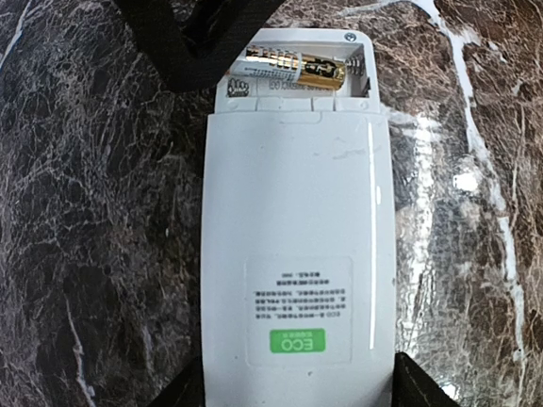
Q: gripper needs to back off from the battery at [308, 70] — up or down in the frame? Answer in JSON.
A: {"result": "down"}
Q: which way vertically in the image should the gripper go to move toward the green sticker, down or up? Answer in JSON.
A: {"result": "up"}
